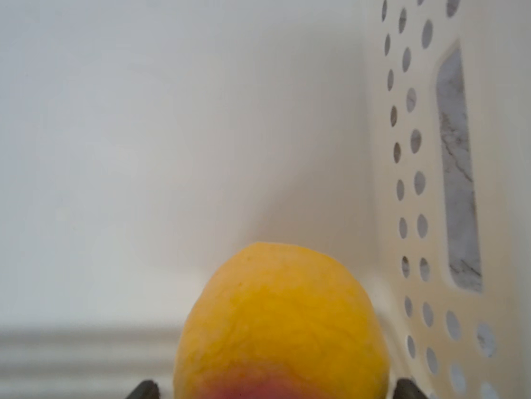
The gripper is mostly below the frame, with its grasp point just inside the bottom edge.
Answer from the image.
Moving forward 20 centimeters along where it's aimed, does the hand stay short of the white basket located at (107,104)? Answer yes or no. -> no
To center the gripper on the white basket, go left or right? -> left
My hand camera: how far up or down to the white basket from my aim? In cm, please. -> up: 6.3
